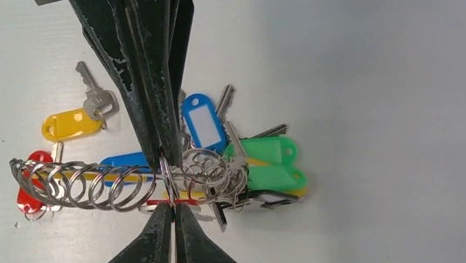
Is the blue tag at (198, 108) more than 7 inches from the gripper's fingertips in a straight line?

no

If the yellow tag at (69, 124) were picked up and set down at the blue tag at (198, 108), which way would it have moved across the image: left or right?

right

